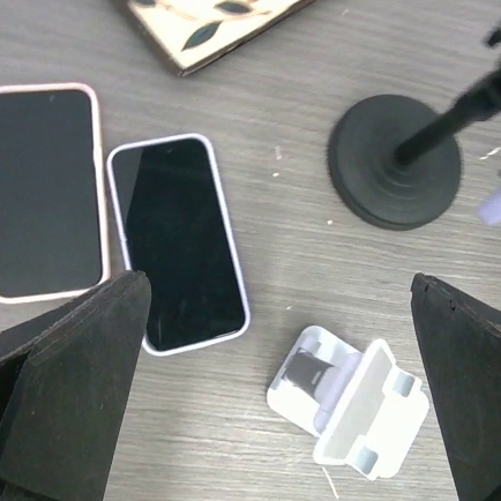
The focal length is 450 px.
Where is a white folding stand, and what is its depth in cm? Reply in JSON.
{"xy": [364, 409], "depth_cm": 24.2}
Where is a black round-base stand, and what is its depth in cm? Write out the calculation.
Pixel: (395, 195)
Edges: (353, 106), (434, 220)
Size in pixels = √((434 - 353)² + (220 - 106)²) = 140 px
True size ≈ 10.9 cm
Distance from the camera = focal length × true size / size in pixels = 450 × 10.9 / 140 = 35.0 cm
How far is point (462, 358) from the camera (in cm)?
10.8
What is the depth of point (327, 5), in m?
0.386
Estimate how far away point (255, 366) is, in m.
0.321
